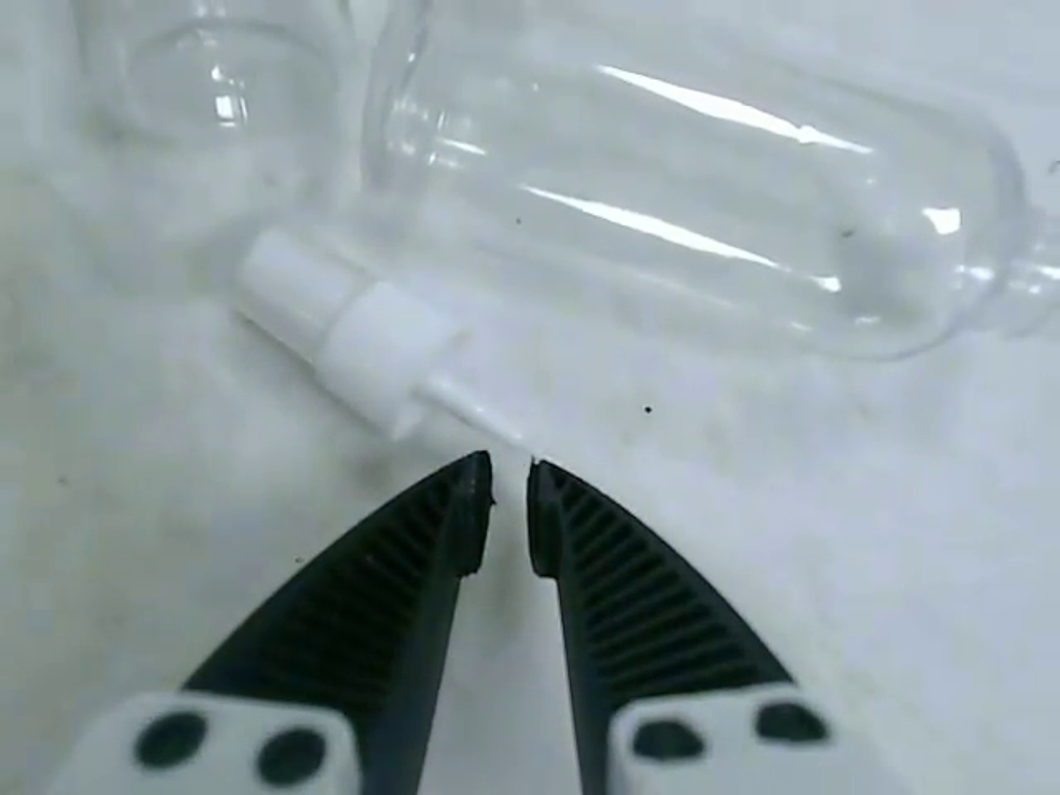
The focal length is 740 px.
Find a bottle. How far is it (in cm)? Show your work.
Pixel: (674, 178)
Edge pixels: (675, 330), (747, 41)
Size in pixels = sqrt((747 - 675)^2 + (330 - 41)^2) = 298 px
True size: about 6.5 cm
Distance from the camera = focal length * true size / size in pixels = 740 * 6.5 / 298 = 16.1 cm
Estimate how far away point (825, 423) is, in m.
0.15
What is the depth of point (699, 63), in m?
0.16
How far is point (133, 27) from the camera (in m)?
0.15
